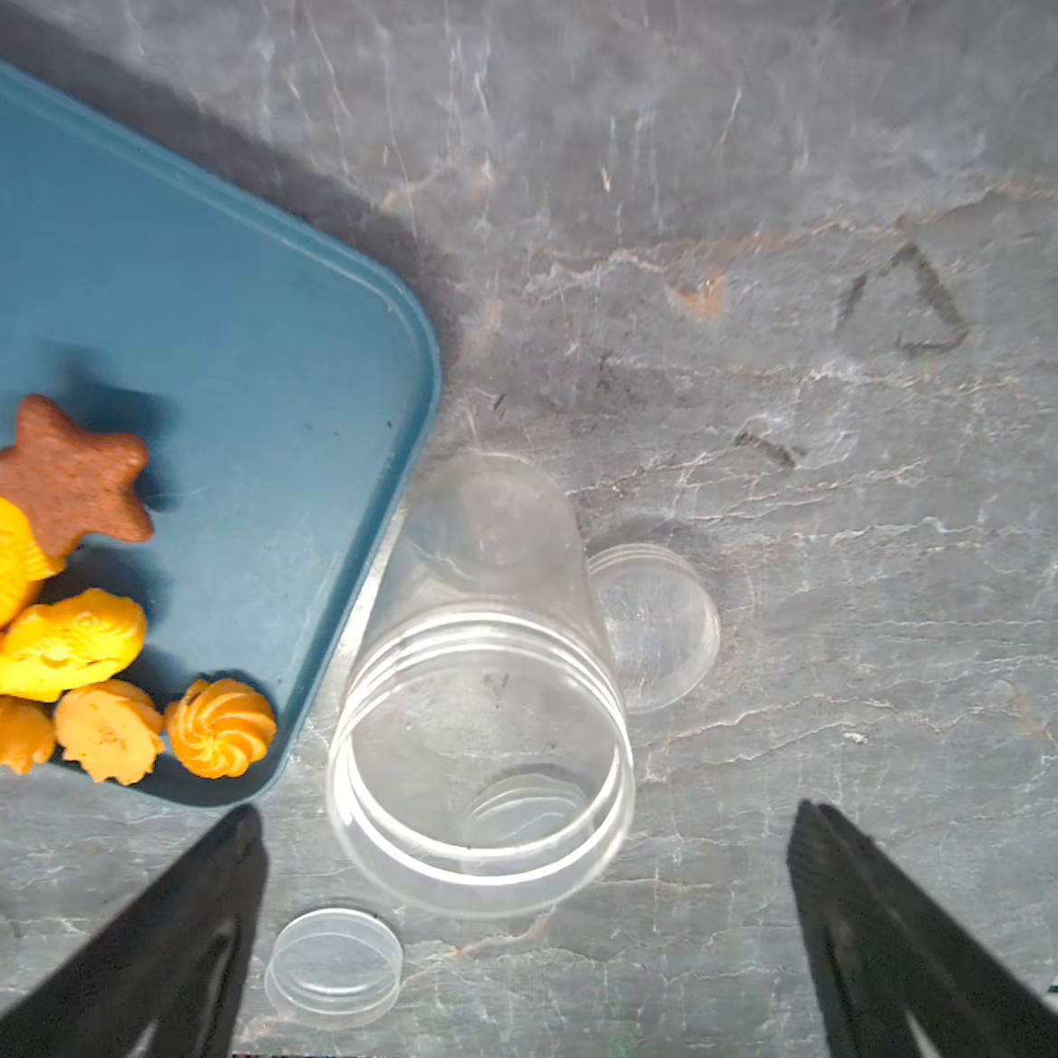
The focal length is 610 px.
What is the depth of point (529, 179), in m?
0.196
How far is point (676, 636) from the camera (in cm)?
25.7
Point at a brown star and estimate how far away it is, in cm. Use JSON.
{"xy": [64, 474], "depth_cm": 19.8}
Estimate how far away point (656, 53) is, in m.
0.187
